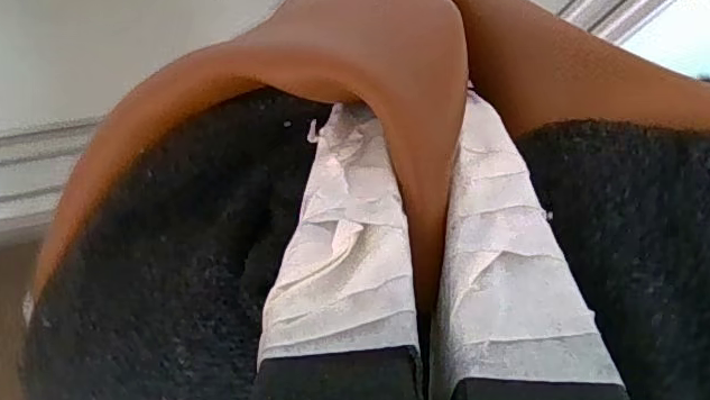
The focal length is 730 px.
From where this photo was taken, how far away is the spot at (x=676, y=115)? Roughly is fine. I'd say 15 centimetres.
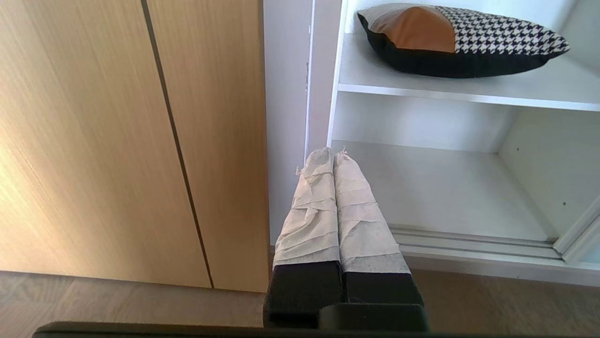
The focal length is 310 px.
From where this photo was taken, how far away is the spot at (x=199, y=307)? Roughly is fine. I'd say 84 centimetres.
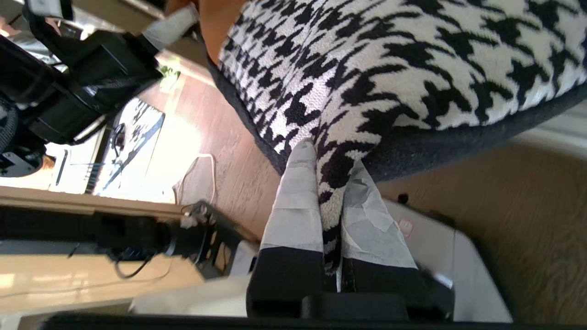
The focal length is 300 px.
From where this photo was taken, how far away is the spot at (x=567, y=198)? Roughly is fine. I'd say 64 centimetres.
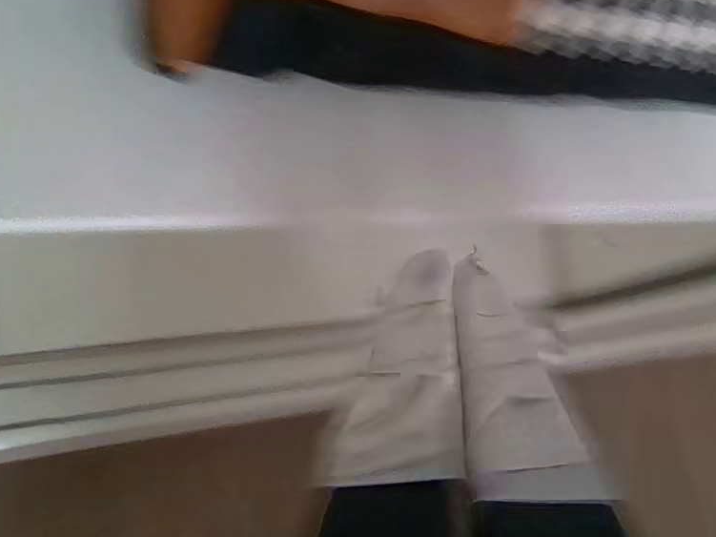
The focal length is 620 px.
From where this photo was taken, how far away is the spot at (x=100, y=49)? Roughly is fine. I'd say 30 centimetres.
